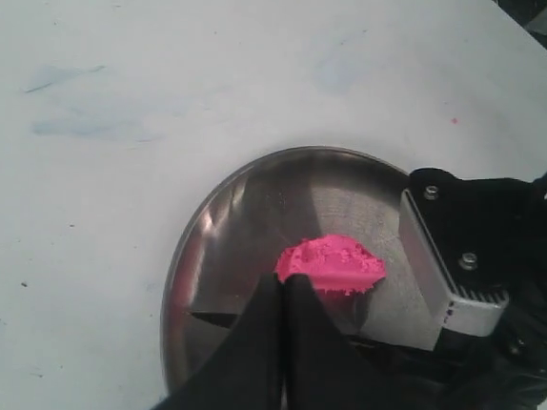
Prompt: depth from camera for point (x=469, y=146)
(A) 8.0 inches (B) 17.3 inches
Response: B

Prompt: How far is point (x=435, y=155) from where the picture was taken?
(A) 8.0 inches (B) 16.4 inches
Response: B

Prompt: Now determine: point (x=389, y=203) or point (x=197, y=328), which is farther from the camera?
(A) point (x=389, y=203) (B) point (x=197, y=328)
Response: A

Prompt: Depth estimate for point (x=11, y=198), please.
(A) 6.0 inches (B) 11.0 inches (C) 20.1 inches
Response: B

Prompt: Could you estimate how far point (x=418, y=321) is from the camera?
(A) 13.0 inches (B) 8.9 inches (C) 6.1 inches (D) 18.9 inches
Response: A

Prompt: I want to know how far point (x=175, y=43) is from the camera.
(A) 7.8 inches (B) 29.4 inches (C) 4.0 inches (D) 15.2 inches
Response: D

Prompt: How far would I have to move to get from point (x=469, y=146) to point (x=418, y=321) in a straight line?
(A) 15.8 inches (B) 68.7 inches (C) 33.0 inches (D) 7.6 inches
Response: D

